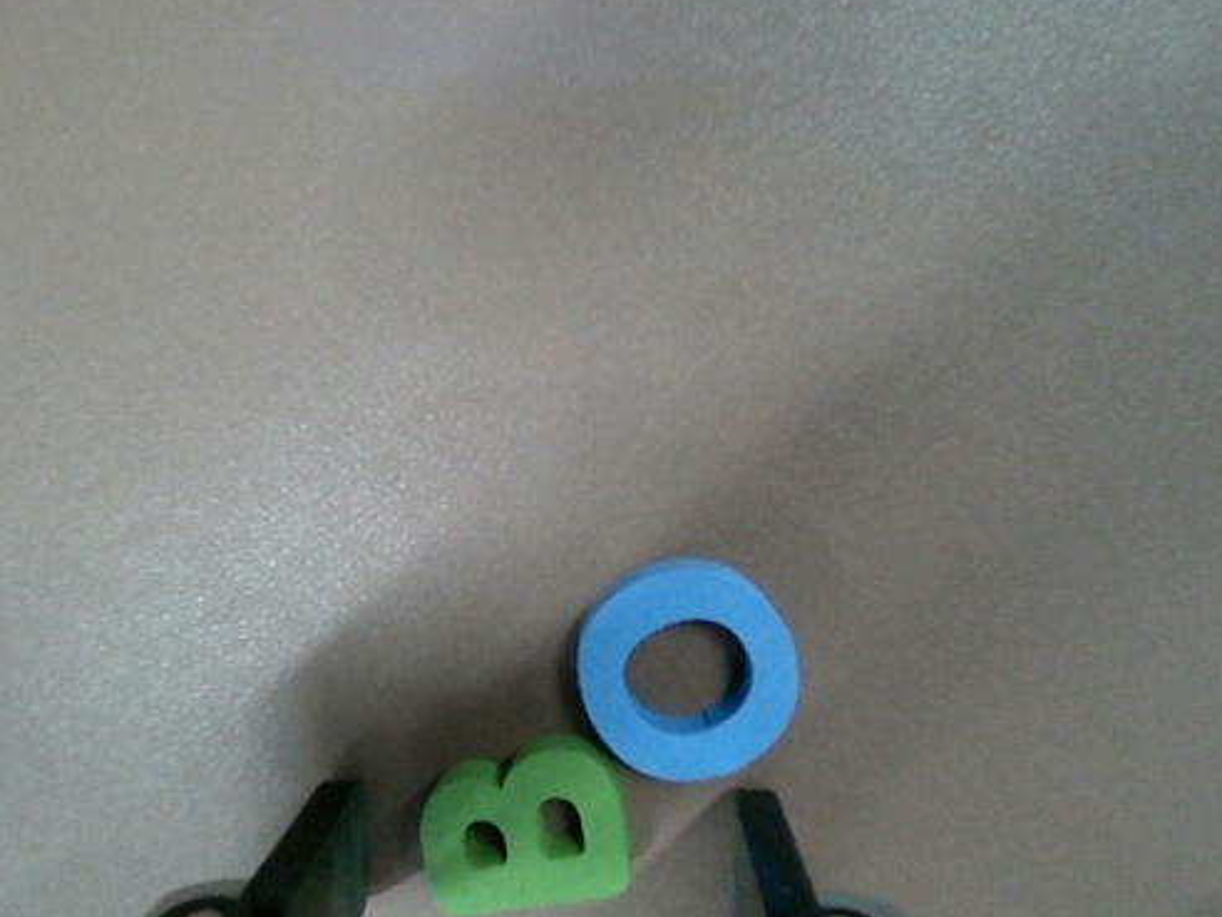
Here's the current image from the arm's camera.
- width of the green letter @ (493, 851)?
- roughly 1.3 in
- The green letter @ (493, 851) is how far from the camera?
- roughly 6.0 in
